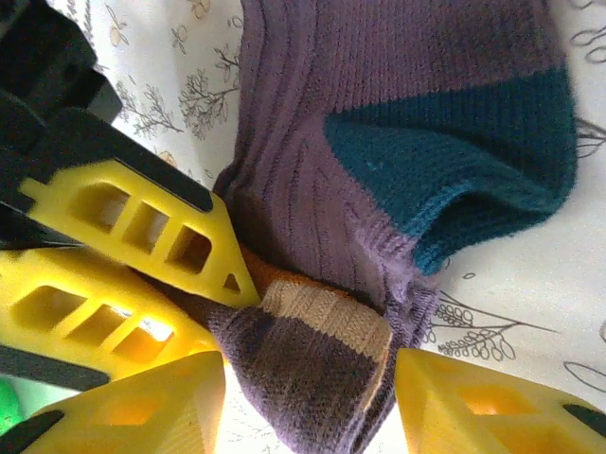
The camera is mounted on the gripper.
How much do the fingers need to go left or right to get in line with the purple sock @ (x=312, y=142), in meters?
Right: 0.001 m.

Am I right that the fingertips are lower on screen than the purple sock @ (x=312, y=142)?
Yes.

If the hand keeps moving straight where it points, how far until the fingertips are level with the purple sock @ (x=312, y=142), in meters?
0.028 m.

